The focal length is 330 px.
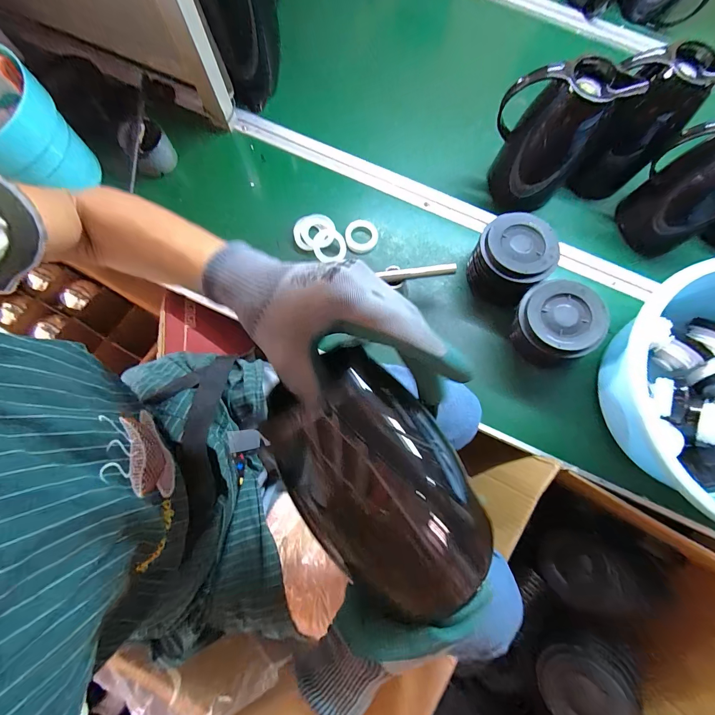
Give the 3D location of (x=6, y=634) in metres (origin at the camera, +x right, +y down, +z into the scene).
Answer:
(-0.172, 0.136, 0.159)

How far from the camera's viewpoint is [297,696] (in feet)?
0.81

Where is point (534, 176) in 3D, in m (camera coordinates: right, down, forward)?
(0.311, -0.318, 0.571)

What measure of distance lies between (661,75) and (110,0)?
855 millimetres

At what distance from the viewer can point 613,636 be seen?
0.49 m

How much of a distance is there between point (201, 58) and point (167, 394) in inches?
21.23

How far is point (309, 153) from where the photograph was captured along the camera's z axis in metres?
0.63

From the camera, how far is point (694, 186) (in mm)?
510

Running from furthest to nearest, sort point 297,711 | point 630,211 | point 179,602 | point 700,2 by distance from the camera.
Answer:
point 700,2, point 630,211, point 179,602, point 297,711

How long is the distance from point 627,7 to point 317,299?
1055 mm

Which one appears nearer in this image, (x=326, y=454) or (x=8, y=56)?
(x=326, y=454)

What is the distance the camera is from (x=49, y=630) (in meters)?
0.18

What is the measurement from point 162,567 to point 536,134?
2.486ft

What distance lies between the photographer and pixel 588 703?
1.577 feet

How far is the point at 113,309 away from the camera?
83.3 centimetres

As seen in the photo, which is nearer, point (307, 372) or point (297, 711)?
point (307, 372)

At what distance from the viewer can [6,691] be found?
0.16 m

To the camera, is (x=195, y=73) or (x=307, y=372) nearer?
(x=307, y=372)

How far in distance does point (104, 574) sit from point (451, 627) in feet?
0.80

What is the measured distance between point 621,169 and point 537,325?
345mm

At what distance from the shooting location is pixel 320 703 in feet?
0.79

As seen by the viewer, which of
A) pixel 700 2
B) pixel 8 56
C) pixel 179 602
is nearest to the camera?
pixel 179 602

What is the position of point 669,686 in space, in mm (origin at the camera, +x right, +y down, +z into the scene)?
(527, 554, 549)
